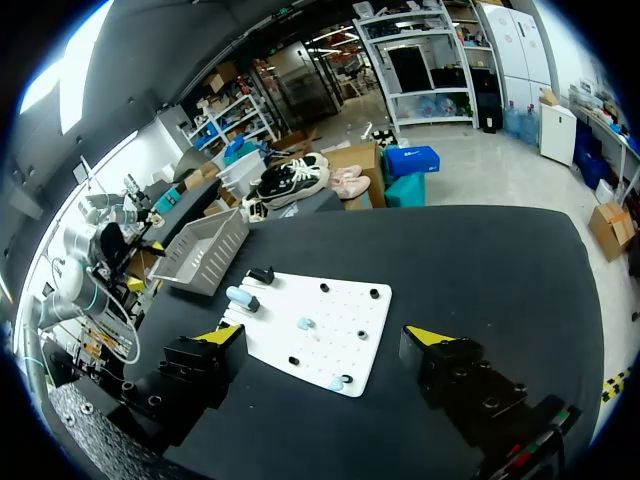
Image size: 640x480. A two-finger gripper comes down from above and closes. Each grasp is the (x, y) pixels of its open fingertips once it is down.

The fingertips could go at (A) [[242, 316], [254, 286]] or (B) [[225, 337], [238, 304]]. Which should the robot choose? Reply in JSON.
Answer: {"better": "A", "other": "finger_hits_object"}

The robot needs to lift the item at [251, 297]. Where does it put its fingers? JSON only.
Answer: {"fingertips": [[240, 312], [250, 290]]}

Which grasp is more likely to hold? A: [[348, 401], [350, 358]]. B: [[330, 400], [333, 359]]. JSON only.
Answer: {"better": "A", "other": "misses"}

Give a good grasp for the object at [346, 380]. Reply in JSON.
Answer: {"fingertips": [[341, 399], [355, 360]]}

